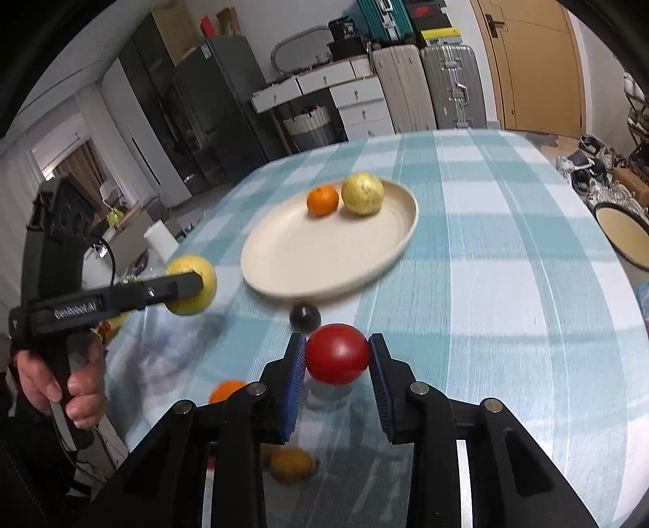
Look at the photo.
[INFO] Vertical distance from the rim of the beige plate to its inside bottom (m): 0.024 meters
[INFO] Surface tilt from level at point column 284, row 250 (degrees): 2 deg
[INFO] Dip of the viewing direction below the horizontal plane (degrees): 39 deg
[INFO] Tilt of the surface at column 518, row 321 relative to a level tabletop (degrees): 0 deg
